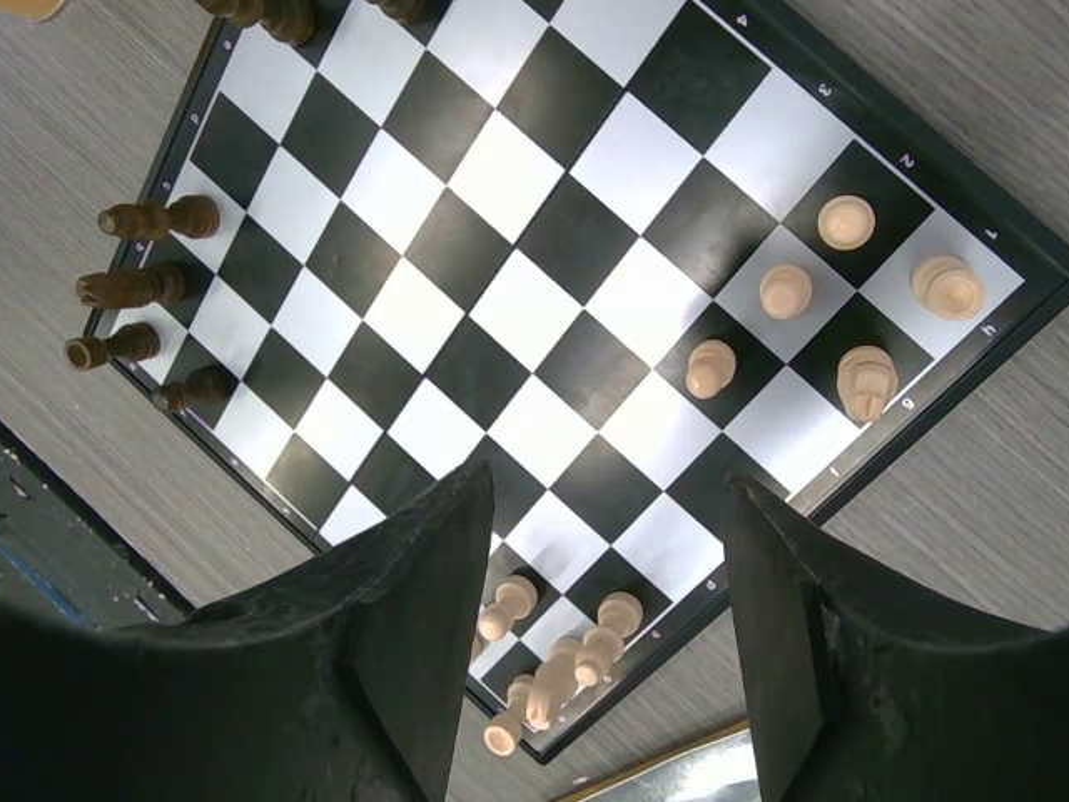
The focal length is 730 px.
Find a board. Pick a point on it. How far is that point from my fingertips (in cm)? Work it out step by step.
Where the fingertips would meet: pixel (602, 485), depth: about 14.9 cm
Board: pixel (516, 179), depth: about 24.4 cm
Forward = object depth - fingertip depth = 24.4 - 14.9 = 9.5 cm
Right of the fingertips: about -3.1 cm
Down from the fingertips: about -9.2 cm
Total distance = sqrt(forward^2 + right^2 + down^2) = sqrt(9.5^2 + (-3.1)^2 + (-9.2)^2) = 13.6 cm
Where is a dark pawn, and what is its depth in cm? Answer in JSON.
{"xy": [132, 343], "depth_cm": 30.3}
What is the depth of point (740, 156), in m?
0.221
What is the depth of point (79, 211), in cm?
32.6
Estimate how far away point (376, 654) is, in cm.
7.9
